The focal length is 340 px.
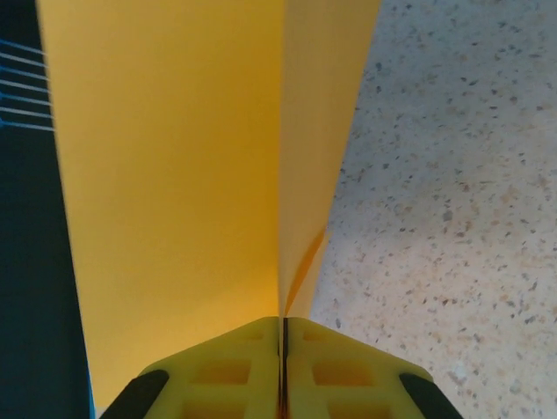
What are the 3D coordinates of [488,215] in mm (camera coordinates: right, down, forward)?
(89, 2, 144)

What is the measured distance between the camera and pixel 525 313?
136 millimetres

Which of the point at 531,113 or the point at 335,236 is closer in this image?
the point at 531,113

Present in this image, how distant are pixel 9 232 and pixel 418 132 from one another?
0.52 m

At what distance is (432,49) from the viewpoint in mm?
159

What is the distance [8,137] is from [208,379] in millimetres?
542

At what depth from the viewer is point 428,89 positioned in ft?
0.53

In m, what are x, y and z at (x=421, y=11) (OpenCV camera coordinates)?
(0.068, -0.094, 0.162)

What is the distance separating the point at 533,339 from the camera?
13.4cm

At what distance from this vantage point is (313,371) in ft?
0.21

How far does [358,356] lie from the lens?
69 mm

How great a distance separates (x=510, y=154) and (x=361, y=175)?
0.225ft

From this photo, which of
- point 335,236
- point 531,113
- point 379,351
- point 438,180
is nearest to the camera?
point 379,351

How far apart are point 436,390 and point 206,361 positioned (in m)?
0.04

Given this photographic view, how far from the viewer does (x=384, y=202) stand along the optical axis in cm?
17.6

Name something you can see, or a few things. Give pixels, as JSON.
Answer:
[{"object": "paper", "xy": [174, 174]}]

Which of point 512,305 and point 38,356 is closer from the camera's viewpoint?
point 512,305

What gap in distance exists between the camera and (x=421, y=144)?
163 mm
